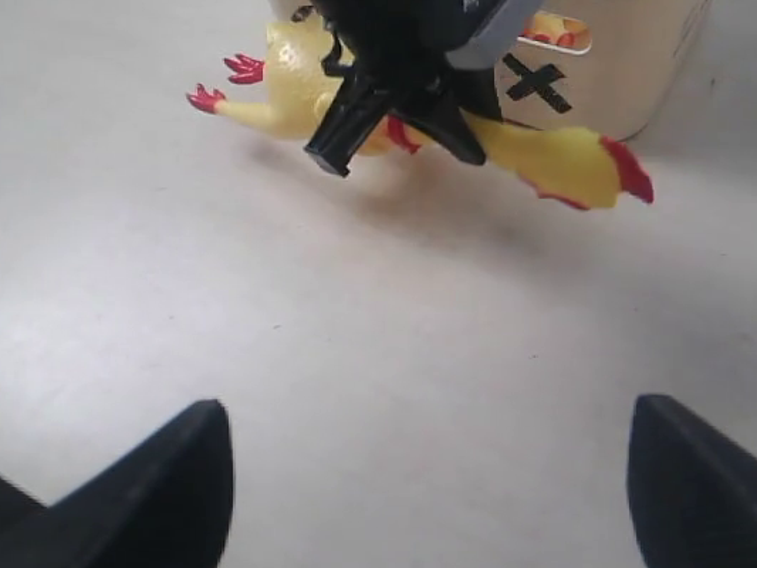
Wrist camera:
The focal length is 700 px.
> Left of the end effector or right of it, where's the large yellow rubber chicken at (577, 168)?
right
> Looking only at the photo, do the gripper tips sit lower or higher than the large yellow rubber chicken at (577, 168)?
lower
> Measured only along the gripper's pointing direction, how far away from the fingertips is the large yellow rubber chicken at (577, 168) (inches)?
9.0
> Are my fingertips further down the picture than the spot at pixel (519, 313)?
yes
